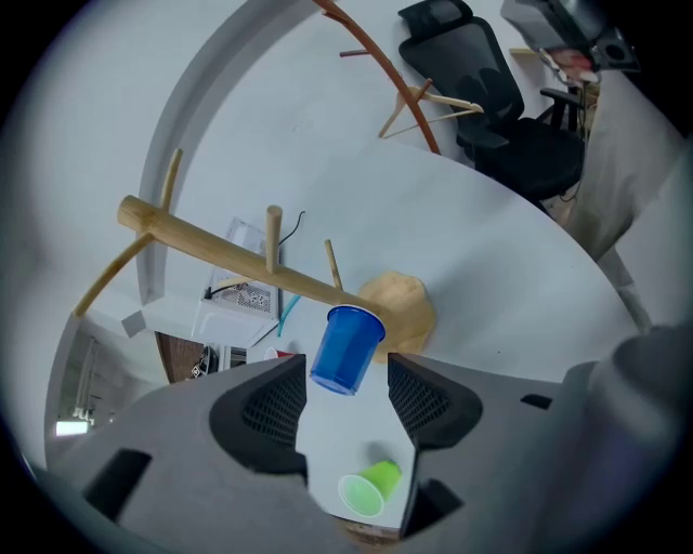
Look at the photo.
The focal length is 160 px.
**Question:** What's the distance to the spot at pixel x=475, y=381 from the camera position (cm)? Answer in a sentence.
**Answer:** The camera sees the spot at pixel x=475, y=381 at a depth of 4.9 centimetres.

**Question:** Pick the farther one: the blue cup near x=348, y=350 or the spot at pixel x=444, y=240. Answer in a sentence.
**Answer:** Checking the blue cup near x=348, y=350 against the spot at pixel x=444, y=240, the farther from the camera turns out to be the spot at pixel x=444, y=240.

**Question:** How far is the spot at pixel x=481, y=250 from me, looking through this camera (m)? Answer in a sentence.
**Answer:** The spot at pixel x=481, y=250 sits 0.203 metres from the camera.

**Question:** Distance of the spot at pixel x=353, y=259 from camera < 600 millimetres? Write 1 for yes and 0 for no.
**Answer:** 1

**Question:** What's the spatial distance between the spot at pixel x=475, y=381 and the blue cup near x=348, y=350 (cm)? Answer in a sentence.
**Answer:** The direct distance between the spot at pixel x=475, y=381 and the blue cup near x=348, y=350 works out to 11.1 centimetres.

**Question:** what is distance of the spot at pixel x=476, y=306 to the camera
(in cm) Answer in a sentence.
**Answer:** Looking through the camera, the spot at pixel x=476, y=306 is about 18.6 centimetres away.

